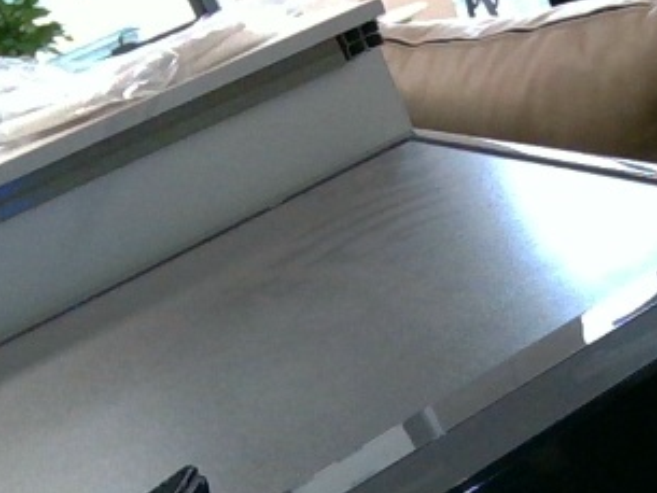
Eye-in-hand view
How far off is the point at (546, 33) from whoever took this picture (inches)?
About 30.9 inches
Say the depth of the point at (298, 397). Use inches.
About 15.1 inches
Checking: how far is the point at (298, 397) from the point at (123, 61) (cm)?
About 47.0 centimetres
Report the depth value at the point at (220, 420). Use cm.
About 39.5 centimetres
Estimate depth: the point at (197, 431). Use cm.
About 39.6 centimetres
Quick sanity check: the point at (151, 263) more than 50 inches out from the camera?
No
